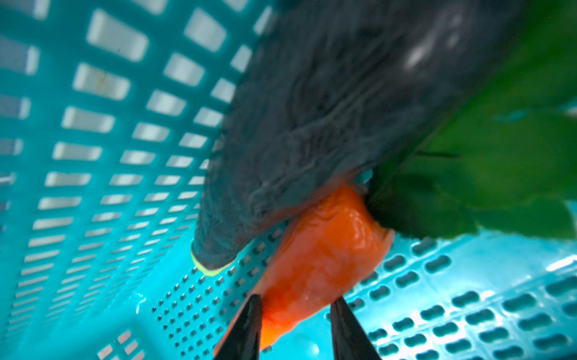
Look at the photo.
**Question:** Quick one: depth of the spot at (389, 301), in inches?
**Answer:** ~4.1 in

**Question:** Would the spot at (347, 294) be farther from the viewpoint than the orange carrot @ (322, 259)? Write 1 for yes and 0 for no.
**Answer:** 1

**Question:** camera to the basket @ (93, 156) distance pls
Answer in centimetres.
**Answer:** ~5.6 cm

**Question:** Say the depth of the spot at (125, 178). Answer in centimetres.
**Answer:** ~6.9 cm

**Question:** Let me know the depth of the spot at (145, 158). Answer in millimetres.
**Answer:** ~67 mm

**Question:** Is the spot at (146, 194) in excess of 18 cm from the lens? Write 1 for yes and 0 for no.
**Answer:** 0

